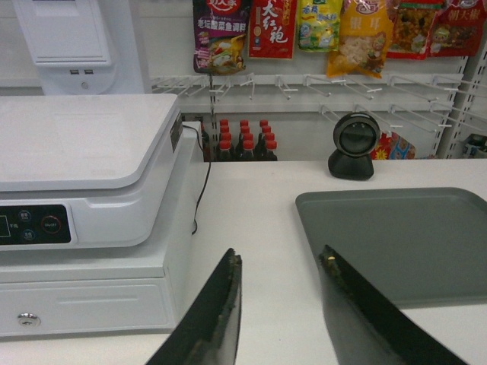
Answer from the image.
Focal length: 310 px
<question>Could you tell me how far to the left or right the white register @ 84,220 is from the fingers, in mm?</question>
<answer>The lateral move that lines the hand up with the white register @ 84,220 is 153 mm to the left.</answer>
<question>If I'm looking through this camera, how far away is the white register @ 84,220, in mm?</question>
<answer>Looking through the camera, the white register @ 84,220 is about 266 mm away.</answer>
